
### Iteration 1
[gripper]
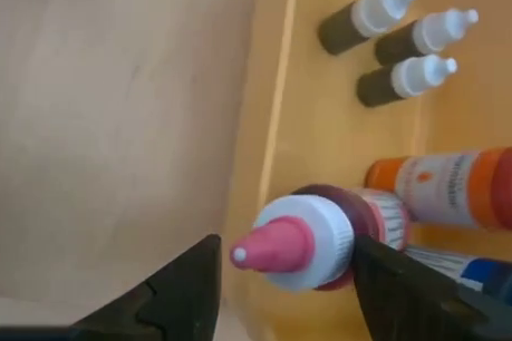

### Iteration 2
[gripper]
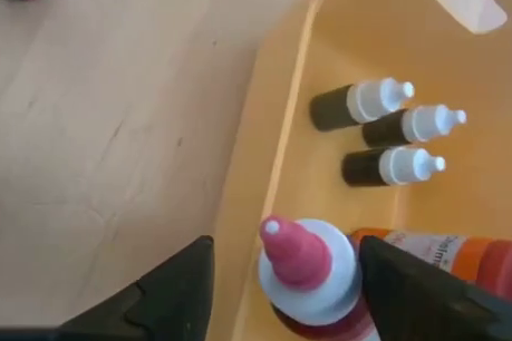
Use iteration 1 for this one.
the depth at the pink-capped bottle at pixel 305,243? roughly 93mm
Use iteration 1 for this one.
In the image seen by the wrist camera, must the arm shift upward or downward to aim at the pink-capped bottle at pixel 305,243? up
